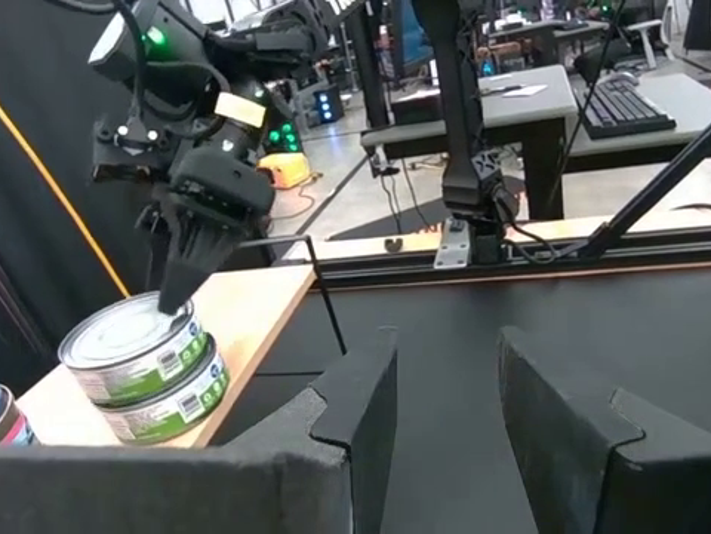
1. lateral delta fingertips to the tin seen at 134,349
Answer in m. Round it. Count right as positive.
-0.18
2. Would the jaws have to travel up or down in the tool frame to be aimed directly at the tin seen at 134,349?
down
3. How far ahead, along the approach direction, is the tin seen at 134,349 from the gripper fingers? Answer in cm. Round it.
16
